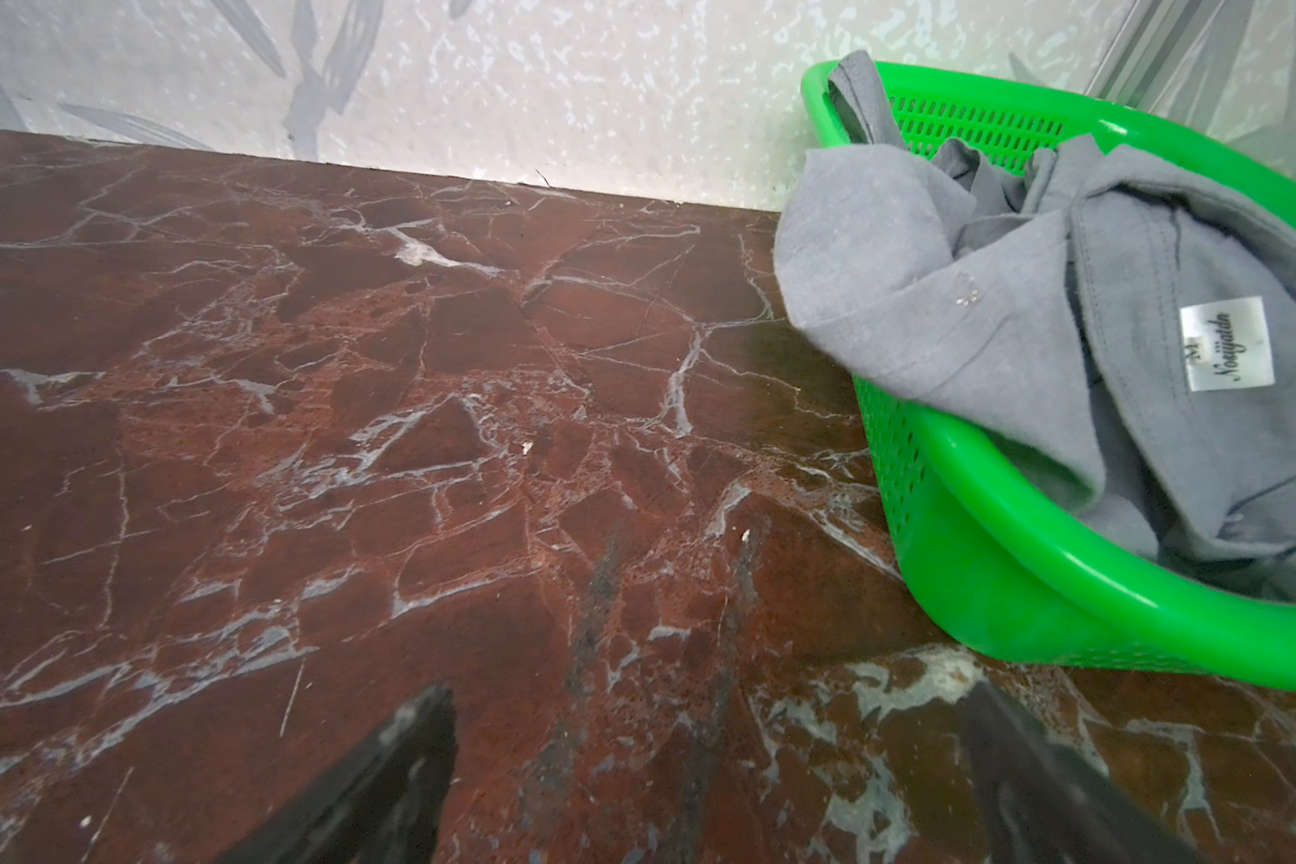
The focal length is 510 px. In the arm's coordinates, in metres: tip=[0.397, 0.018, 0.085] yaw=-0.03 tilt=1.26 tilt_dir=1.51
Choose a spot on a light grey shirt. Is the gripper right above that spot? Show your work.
Light grey shirt: pixel (975, 314)
Spot straight below the gripper: (670, 802)
Gap right in the picture ≈ 0.064 m
Gap up in the picture ≈ 0.071 m
Picture right, in the arm's axes = (cos(yaw), sin(yaw)) = (cos(-0.03), sin(-0.03)) = (1.000, -0.030)
Picture up, in the arm's axes = (-sin(yaw), cos(yaw)) = (0.030, 1.000)
Move = gap right × picture right + gap up × picture up = 0.064 × (1.000, -0.030) + 0.071 × (0.030, 1.000) = (0.066, 0.069) m
Goal = tip + move = (0.397, 0.018) + (0.066, 0.069) = (0.463, 0.087) m
Distance to move = √(0.066² + 0.069²) = 0.095 m
Lined up (within 0.02 m)? 0.095 ≥ 0.02, so no
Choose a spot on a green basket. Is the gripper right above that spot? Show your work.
Green basket: pixel (1094, 587)
Spot straight below the gripper: (670, 802)
Gap right in the picture ≈ 0.078 m
Gap up in the picture ≈ 0.016 m
Picture right, in the arm's axes = (cos(yaw), sin(yaw)) = (cos(-0.03), sin(-0.03)) = (1.000, -0.030)
Picture up, in the arm's axes = (-sin(yaw), cos(yaw)) = (0.030, 1.000)
Move = gap right × picture right + gap up × picture up = 0.078 × (1.000, -0.030) + 0.016 × (0.030, 1.000) = (0.078, 0.014) m
Goal = tip + move = (0.397, 0.018) + (0.078, 0.014) = (0.475, 0.032) m
Distance to move = √(0.078² + 0.014²) = 0.079 m
Lined up (within 0.02 m)? 0.079 ≥ 0.02, so no
